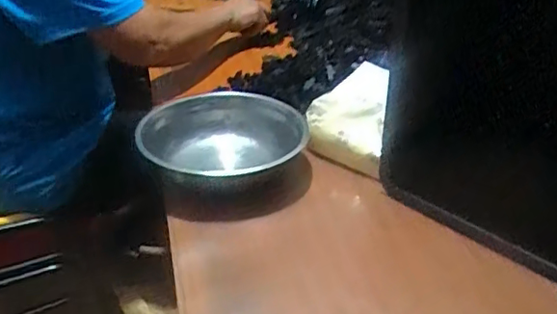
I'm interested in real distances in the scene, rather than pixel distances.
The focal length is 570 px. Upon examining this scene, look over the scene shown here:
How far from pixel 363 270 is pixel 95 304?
0.68 m

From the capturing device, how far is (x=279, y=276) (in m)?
0.56

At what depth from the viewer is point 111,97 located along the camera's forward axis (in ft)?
3.48

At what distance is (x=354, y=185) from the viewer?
0.72m

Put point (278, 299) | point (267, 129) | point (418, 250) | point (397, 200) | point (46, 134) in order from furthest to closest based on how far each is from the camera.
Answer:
point (46, 134) > point (267, 129) > point (397, 200) > point (418, 250) > point (278, 299)

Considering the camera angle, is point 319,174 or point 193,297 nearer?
point 193,297

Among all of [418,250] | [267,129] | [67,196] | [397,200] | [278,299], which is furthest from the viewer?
[67,196]

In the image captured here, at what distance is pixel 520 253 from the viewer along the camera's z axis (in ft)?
1.98

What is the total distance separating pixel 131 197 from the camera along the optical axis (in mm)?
1135

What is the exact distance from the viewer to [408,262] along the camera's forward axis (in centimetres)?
60.3

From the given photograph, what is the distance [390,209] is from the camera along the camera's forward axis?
0.69 meters

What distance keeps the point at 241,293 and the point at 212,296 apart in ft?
0.09

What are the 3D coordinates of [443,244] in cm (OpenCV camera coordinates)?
(18.1, 9.6, 62.9)

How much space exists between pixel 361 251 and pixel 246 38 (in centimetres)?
71.0

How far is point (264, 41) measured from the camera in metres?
1.27

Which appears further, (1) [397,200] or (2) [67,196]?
(2) [67,196]

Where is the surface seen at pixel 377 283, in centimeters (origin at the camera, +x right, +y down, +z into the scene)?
(9.9, 12.7, 57.6)

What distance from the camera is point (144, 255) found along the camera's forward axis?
1.37 m

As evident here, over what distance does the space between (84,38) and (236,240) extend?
0.45m

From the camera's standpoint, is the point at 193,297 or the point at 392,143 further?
the point at 392,143

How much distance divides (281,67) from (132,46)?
24.3 centimetres

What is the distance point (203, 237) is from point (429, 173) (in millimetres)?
277

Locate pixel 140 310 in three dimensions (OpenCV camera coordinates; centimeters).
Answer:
(-25.6, 28.4, 106.1)
